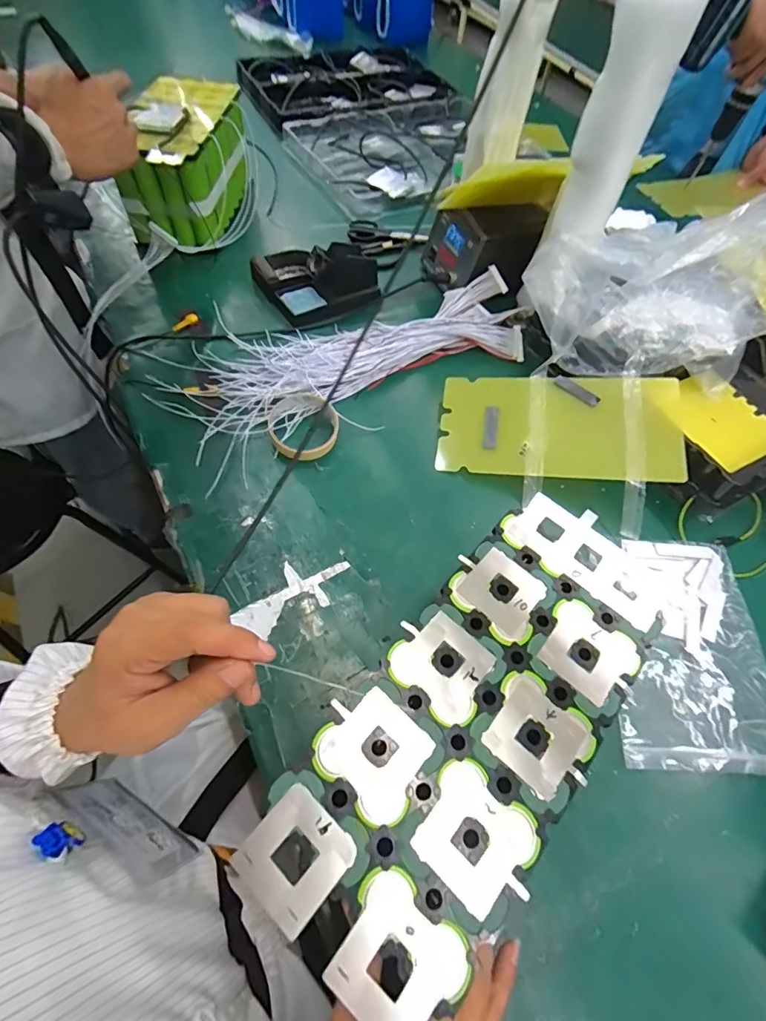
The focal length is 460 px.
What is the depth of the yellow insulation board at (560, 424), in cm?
55.4
